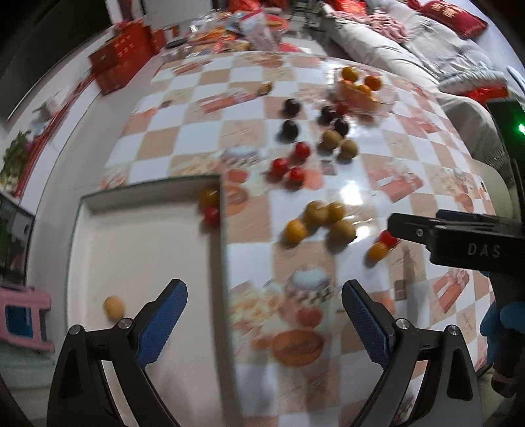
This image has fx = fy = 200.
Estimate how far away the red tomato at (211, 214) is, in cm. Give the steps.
True span ≈ 2.2 cm
Endpoints: (211, 206), (211, 227)
Apparent span = 227 − 206 = 21 px
Distance from the camera = focal length × true span ÷ apparent span = 200 × 2.2 ÷ 21 = 21.0 cm
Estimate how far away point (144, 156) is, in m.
0.253
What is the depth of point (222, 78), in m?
0.327
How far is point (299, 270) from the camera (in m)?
0.200
